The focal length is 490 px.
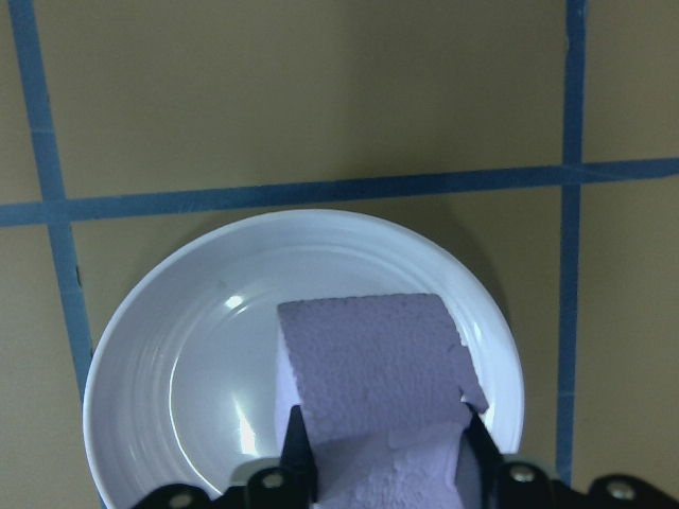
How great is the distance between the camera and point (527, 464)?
11.5 cm

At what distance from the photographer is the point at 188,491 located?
107 millimetres

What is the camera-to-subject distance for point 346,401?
12.8cm

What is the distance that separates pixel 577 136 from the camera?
236mm

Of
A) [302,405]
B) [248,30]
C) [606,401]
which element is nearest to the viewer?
[302,405]

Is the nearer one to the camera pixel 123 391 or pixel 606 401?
pixel 123 391

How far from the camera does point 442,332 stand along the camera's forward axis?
14.8 cm

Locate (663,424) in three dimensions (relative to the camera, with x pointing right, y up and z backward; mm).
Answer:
(179, -97, -274)

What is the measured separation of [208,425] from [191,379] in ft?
0.084

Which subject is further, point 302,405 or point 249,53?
point 249,53

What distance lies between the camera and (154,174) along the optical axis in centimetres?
21.9

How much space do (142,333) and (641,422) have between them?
0.876ft

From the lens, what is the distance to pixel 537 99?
231 mm

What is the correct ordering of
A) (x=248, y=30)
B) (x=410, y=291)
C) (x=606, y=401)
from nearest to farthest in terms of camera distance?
(x=248, y=30) → (x=410, y=291) → (x=606, y=401)

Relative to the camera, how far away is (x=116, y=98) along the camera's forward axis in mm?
211

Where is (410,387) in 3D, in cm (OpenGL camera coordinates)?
(1.7, -3.7, -13.2)

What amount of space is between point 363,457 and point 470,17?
0.192 meters

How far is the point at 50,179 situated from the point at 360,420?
177 mm

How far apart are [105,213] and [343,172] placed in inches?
4.29

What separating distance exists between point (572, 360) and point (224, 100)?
0.218 m

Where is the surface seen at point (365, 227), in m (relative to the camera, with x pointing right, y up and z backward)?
(0.009, 0.010, -0.212)

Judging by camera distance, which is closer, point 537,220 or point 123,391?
point 123,391

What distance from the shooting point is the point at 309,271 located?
0.230 m
